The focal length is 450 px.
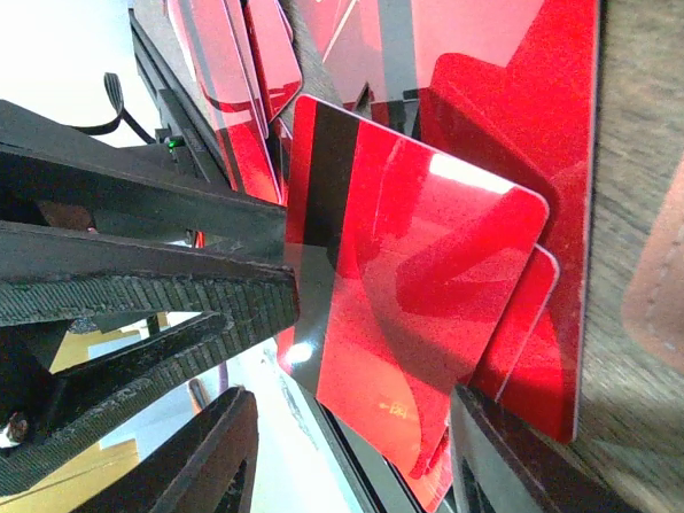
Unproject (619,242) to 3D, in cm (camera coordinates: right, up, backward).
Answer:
(3.9, 0.2, -6.2)

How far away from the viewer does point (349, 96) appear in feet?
0.37

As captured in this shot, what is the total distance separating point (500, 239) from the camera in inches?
2.93

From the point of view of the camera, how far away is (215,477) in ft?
0.23

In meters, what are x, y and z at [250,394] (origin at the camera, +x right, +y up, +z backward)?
(-0.019, -0.029, -0.096)

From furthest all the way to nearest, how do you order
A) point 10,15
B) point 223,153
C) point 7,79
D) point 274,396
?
point 7,79 → point 10,15 → point 274,396 → point 223,153

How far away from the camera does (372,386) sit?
0.368ft

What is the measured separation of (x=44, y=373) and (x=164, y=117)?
27.1 centimetres

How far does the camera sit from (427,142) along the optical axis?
9.0 centimetres

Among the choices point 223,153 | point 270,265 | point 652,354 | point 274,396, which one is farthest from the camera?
point 274,396

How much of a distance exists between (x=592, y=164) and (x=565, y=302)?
0.072 feet

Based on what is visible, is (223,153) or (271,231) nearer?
(271,231)

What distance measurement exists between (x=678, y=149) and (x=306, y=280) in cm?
8.0

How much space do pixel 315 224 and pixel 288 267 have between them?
1.3cm

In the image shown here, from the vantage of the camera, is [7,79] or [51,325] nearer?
[51,325]

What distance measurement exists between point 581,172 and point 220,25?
156mm

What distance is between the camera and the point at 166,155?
0.875 ft

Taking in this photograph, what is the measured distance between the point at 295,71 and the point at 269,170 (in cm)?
4.4

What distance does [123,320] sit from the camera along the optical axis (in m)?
0.13

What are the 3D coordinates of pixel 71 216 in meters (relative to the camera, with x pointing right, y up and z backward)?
(-0.073, 0.011, -0.120)

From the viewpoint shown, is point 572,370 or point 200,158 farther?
point 200,158

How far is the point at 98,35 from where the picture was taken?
0.47m

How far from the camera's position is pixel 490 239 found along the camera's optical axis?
0.08 metres
